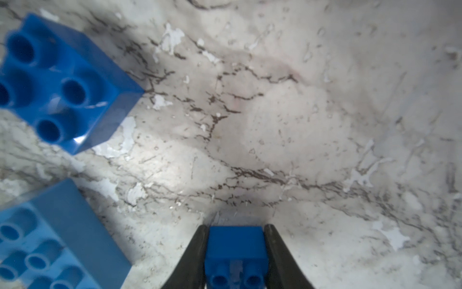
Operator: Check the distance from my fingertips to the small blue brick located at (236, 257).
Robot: About 0.017 m.
